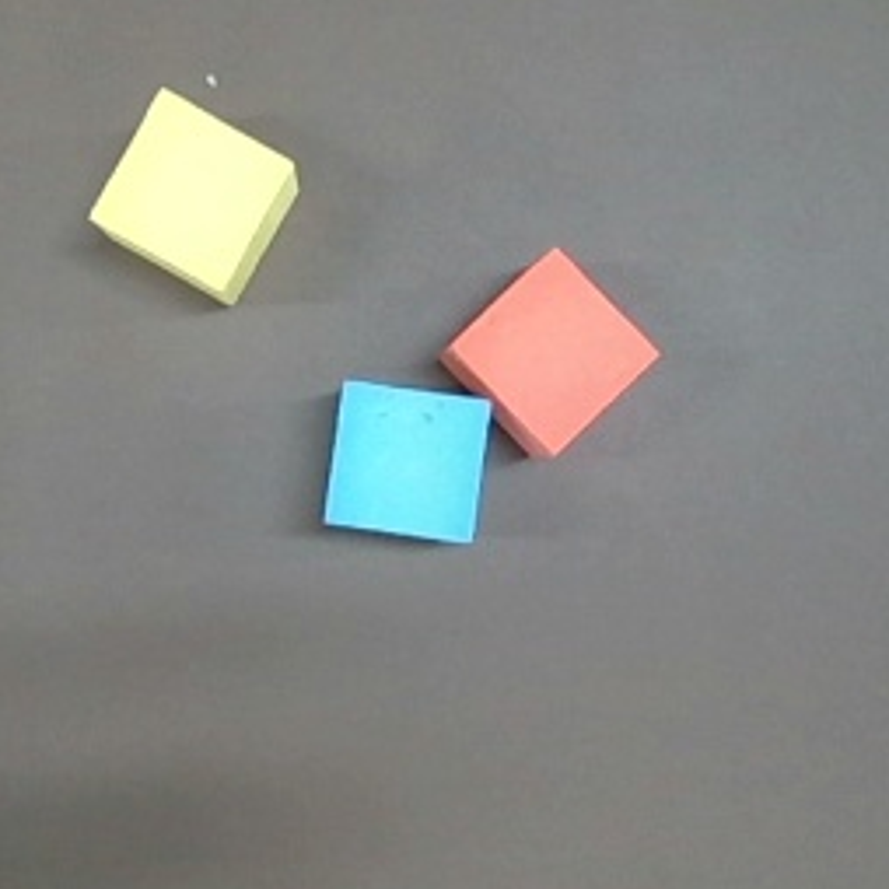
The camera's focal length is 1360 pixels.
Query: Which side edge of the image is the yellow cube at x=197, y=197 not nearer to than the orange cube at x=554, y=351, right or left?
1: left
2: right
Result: 2
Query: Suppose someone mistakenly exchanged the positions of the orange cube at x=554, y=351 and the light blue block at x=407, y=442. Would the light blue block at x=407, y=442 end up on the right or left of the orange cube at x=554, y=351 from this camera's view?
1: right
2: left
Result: 1
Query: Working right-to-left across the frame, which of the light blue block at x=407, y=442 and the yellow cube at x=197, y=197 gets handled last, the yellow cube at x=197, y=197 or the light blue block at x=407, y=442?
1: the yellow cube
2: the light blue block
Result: 1
